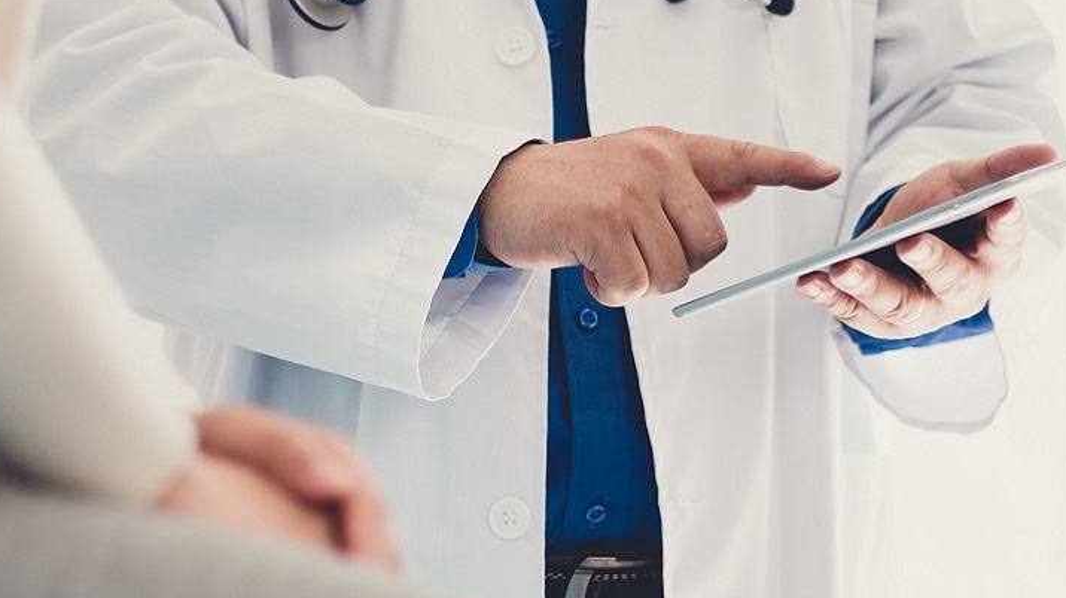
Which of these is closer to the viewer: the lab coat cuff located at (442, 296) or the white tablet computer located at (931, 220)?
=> the white tablet computer
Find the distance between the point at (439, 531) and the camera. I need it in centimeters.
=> 96.4 cm
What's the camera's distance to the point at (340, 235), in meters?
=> 0.894 m
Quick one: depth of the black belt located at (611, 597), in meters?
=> 1.007 m
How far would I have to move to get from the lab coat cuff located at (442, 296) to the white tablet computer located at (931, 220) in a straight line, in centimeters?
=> 26.8 cm
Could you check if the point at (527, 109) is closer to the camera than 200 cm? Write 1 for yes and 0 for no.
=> 1
